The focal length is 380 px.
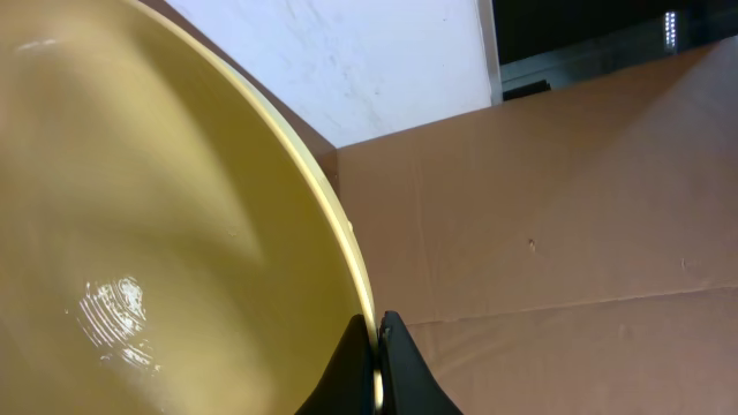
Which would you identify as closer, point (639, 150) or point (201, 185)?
point (201, 185)

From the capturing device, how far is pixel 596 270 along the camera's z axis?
610mm

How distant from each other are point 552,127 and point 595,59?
137 mm

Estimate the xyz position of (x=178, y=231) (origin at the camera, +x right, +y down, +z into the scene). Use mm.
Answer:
(-67, 9, 134)

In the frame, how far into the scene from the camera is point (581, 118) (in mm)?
680

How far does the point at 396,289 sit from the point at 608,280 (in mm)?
357

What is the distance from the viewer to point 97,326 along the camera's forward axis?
0.144 metres

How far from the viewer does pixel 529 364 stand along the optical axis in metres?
0.612

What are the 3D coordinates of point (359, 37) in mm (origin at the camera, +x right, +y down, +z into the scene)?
(-10, -252, 557)

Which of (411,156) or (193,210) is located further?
(411,156)

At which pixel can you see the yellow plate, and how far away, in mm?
[150, 219], 135 mm

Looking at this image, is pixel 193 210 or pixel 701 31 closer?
pixel 193 210

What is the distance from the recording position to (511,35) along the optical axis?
0.615 metres

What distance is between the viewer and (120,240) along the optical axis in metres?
0.138

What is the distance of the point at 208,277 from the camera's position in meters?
0.137

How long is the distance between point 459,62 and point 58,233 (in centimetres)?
61.6

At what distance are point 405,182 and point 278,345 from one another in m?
0.653

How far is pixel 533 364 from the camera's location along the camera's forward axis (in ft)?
2.000
